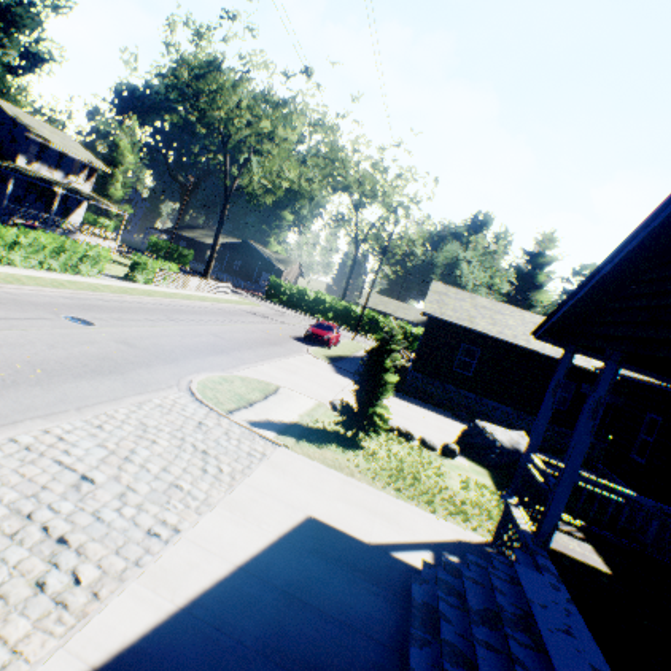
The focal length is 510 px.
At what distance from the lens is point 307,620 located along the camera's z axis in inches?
256

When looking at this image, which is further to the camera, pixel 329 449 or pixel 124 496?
pixel 329 449

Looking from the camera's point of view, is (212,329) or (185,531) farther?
(212,329)

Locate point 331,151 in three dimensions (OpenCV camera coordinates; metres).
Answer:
(-0.82, -25.11, 68.31)

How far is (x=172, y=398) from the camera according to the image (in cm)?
1257

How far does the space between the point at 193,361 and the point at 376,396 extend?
652 cm

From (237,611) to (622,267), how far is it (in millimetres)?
7516

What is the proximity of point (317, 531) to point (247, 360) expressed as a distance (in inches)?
503

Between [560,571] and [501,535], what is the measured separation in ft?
9.08

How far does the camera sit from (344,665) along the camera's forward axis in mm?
6024

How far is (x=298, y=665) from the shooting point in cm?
571

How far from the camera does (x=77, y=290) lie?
21817 millimetres

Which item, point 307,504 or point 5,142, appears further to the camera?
point 5,142

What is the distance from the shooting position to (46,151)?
41955mm

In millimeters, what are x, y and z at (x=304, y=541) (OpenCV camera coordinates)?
(-550, 3269, 8358)

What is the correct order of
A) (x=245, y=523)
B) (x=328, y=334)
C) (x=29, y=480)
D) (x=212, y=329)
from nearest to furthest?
(x=29, y=480)
(x=245, y=523)
(x=212, y=329)
(x=328, y=334)

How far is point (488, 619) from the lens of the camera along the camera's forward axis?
690cm

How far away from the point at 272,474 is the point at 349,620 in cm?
398

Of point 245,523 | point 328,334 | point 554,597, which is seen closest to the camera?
point 554,597

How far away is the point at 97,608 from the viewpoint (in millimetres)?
5202

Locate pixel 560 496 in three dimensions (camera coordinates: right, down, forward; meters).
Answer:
(3.55, 2.57, 8.95)

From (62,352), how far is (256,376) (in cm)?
733

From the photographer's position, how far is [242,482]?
9536 millimetres
